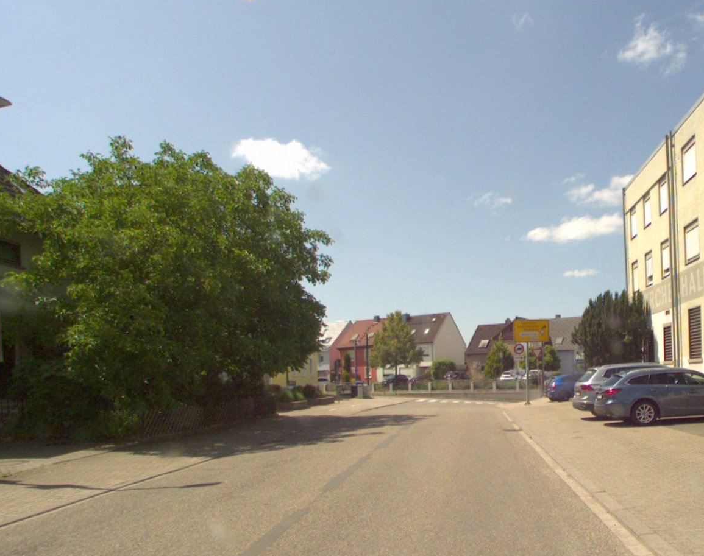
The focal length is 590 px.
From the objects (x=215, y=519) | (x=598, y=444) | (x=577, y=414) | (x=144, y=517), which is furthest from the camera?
(x=577, y=414)

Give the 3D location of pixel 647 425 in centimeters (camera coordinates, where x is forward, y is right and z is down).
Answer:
(1367, 756, 365)

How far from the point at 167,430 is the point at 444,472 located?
11467 millimetres

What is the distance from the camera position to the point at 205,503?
8.01 metres

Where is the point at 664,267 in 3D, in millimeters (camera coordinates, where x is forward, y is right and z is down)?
(25043, 14243, -699)

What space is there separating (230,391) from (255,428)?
2626 mm

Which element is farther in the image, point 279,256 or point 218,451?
point 279,256

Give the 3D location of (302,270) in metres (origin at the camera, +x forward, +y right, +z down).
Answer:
(26.37, -1.85, -0.23)

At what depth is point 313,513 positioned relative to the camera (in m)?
6.64

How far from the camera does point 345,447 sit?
13.1m

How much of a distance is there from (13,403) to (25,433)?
1693 mm

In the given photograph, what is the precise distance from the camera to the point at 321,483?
28.3 feet

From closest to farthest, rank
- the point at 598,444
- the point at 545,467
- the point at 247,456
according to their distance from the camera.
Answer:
the point at 545,467
the point at 598,444
the point at 247,456

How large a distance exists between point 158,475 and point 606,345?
21.2 m

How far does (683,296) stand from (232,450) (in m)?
18.4

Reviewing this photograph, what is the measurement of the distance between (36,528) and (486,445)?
800cm

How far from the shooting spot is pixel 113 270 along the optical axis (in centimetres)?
1907

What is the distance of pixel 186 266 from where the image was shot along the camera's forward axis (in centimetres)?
1836

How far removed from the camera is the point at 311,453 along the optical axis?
12.7 meters

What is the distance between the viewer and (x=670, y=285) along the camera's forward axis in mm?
24029

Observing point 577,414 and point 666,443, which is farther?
point 577,414

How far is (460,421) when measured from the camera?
1930cm

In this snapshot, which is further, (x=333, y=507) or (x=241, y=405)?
(x=241, y=405)
